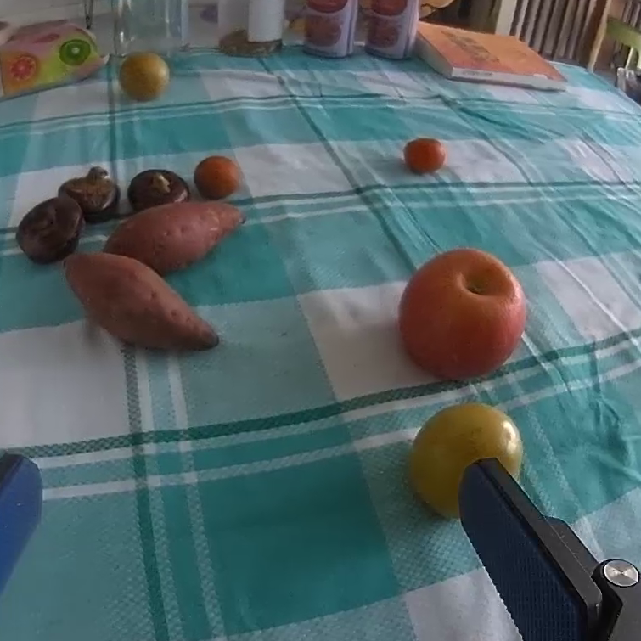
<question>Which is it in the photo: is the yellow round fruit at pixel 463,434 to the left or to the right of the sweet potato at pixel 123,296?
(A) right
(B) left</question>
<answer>A</answer>
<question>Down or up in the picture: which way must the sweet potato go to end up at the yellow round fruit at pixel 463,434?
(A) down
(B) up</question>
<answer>A</answer>
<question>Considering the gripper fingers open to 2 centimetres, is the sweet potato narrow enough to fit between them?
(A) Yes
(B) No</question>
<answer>B</answer>
